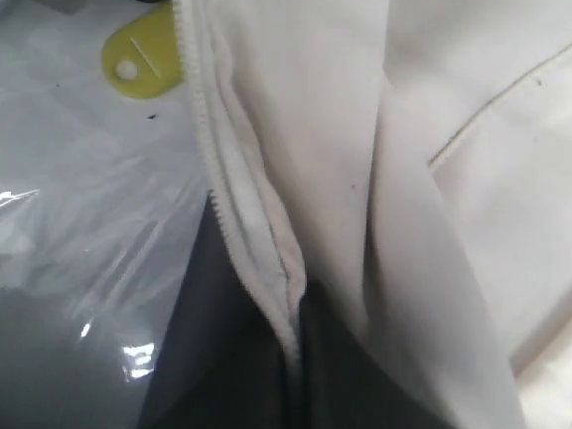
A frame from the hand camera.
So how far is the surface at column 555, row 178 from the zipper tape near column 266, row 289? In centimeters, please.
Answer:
about 10.9 centimeters
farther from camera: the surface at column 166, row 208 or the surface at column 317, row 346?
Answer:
the surface at column 166, row 208
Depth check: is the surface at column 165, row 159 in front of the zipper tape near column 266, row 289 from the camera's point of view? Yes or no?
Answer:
no
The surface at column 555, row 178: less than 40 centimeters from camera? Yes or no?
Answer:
yes
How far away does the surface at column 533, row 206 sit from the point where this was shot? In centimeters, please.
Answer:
about 15.7 centimeters
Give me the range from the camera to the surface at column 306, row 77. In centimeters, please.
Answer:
about 12.9 centimeters
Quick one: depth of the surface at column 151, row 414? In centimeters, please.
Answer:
about 13.3 centimeters
